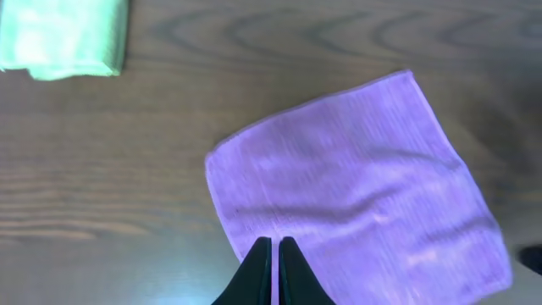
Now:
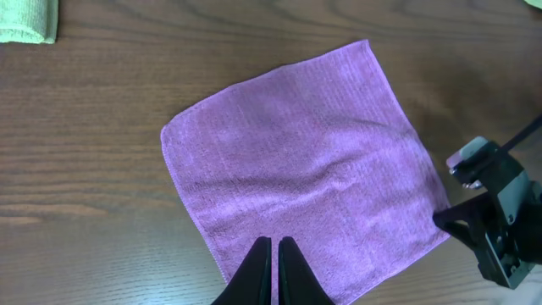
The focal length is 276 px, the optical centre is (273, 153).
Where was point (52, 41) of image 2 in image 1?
[118, 74]
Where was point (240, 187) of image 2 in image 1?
[280, 216]
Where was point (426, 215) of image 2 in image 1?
[479, 256]
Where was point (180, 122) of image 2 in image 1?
[225, 149]
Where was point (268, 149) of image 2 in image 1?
[309, 179]
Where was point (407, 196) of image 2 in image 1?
[456, 234]
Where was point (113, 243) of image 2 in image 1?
[156, 263]
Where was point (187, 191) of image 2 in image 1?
[227, 216]
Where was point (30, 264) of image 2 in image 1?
[83, 277]
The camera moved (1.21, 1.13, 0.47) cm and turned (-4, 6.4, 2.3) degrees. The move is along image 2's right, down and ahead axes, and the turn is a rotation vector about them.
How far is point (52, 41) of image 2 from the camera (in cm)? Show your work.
In image 1: (118, 74)
Lens distortion: small
Corrected for the turn = (118, 74) rotated by (4, -6.4, -2.3) degrees = (66, 53)
Parallax in x = 66 - 52 = 14 px
Pixels from centre = 66 - 273 = -207 px
Depth = (focal length · move right - pixels from centre · move ahead) / parallax = (276 · 1.21 - (-207) · 0.47) / 14 = (333.96 - (-97.29)) / 14 = 431.25 / 14 = 30.8 cm
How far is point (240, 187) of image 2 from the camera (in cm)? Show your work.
In image 1: (280, 216)
Lens distortion: small
Corrected for the turn = (280, 216) rotated by (4, -6.4, -2.3) degrees = (251, 196)
Parallax in x = 251 - 240 = 11 px
Pixels from centre = 251 - 273 = -22 px
Depth = (focal length · move right - pixels from centre · move ahead) / parallax = (276 · 1.21 - (-22) · 0.47) / 11 = (333.96 - (-10.34)) / 11 = 344.3 / 11 = 31.3 cm
